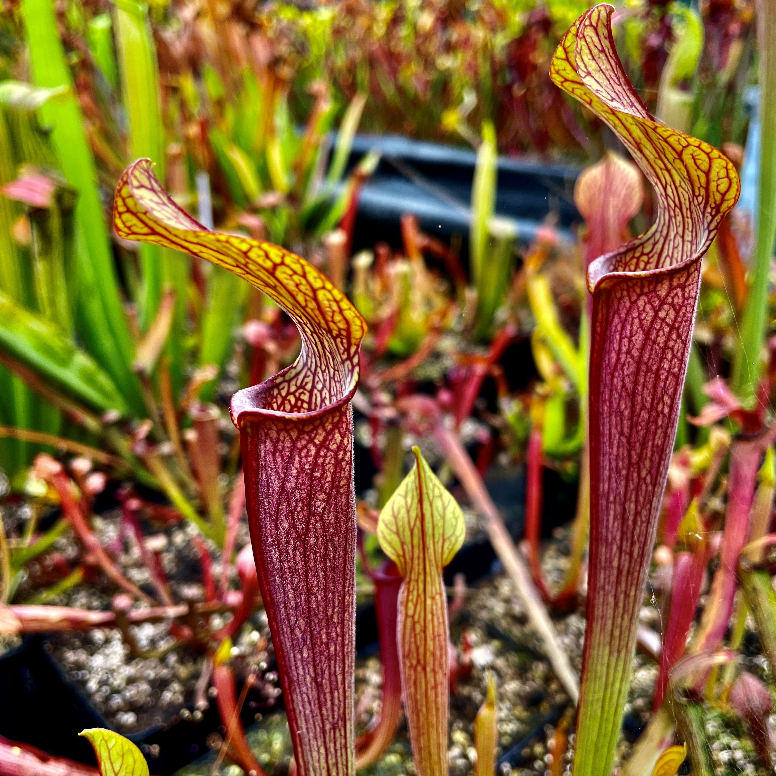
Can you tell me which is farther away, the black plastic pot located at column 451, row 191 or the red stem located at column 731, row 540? The more distant is the black plastic pot.
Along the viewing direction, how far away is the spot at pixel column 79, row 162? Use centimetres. Roughly 36.4 centimetres from the viewpoint.
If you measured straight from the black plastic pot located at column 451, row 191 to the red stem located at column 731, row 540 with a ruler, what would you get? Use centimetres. roughly 44.7 centimetres
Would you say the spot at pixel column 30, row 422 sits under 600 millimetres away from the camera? Yep
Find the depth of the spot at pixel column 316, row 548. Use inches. The depth is 8.6 inches.
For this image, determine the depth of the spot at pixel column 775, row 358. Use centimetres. Estimated at 34.8 centimetres.
